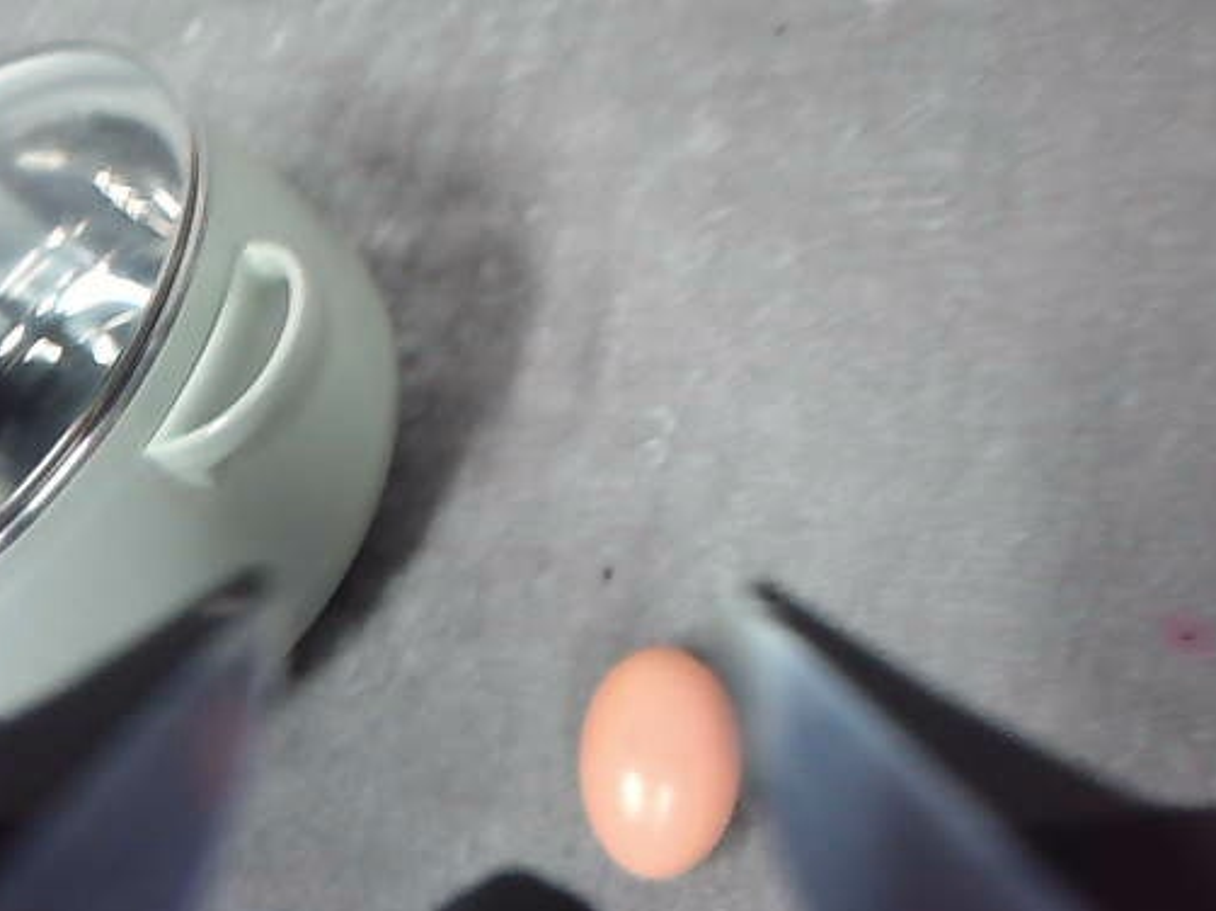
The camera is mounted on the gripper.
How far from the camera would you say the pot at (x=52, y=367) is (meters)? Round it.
That's 0.44 m.

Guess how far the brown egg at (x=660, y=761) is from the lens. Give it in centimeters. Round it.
28 cm from the camera.

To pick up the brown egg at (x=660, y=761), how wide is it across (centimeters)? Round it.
I'd say 4 cm.

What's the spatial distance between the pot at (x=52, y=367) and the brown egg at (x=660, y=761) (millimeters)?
Looks like 292 mm.

